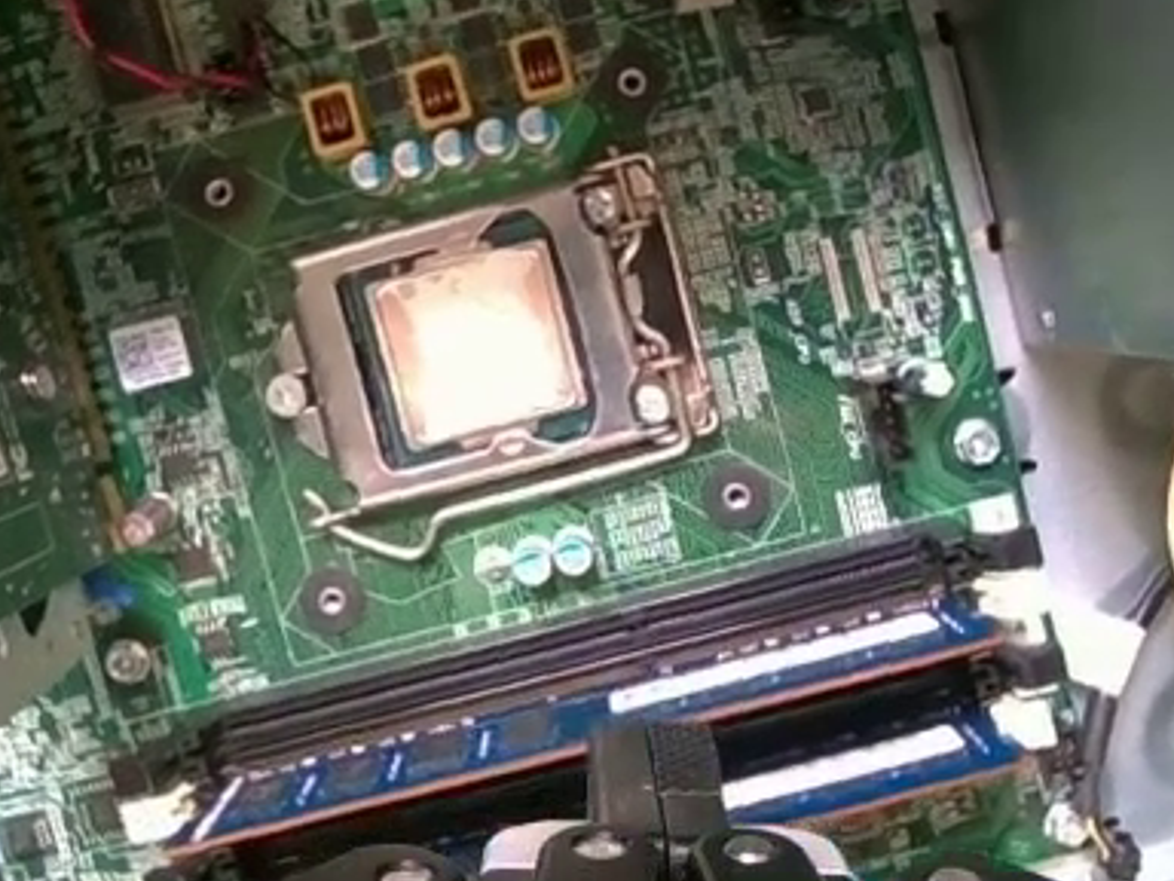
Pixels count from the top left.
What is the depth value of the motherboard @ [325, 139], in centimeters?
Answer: Around 20.9 centimeters.
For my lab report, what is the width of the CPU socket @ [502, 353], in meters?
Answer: Something like 0.051 meters.
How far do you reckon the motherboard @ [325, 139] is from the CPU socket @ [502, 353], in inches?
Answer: Around 1.9 inches.
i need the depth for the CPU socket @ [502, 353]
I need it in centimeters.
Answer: 21.0 centimeters from the camera.
